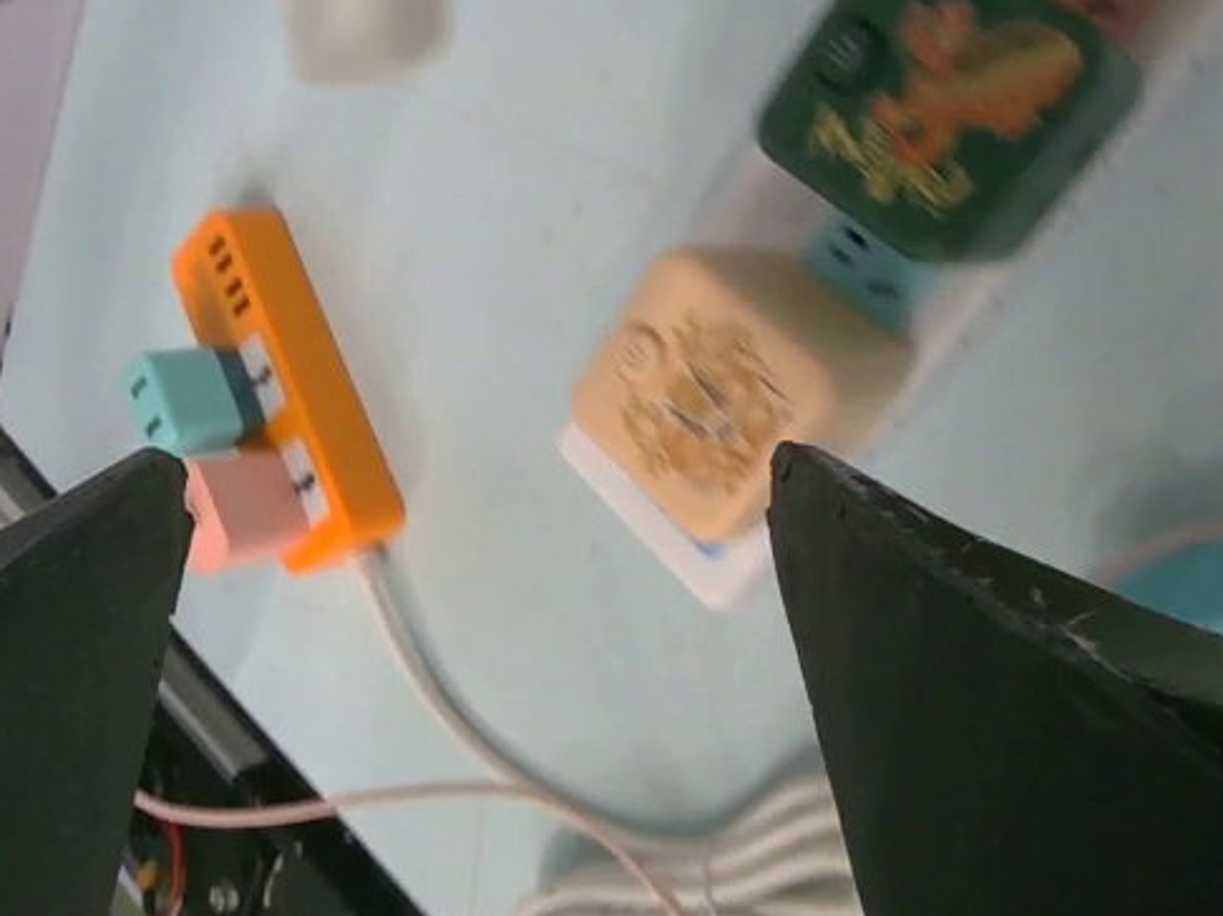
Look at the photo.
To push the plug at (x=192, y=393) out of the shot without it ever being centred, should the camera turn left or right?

right

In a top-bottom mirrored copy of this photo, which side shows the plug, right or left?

left

